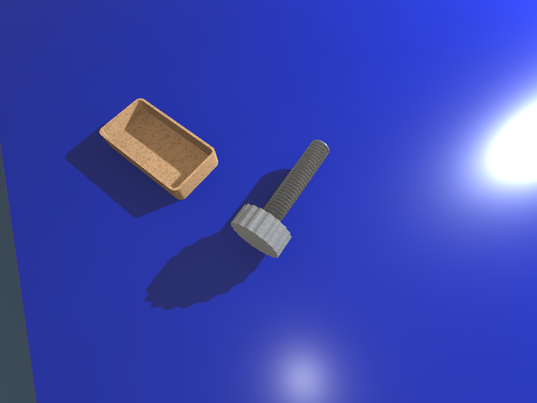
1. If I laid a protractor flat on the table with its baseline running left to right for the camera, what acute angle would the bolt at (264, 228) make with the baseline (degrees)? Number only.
56
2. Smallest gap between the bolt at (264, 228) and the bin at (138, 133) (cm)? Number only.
5.8
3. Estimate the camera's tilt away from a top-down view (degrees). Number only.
23
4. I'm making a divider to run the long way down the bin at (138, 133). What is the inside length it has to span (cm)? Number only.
10.3
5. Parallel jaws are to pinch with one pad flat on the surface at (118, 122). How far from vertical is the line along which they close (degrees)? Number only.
89
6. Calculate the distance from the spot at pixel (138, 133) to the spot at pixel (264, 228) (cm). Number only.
18.5
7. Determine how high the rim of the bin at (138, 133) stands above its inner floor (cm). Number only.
1.8
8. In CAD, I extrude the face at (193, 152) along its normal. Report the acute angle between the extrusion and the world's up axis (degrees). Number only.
0
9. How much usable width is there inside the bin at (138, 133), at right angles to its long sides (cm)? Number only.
5.1
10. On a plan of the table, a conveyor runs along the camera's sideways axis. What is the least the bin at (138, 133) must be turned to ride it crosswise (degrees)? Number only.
53
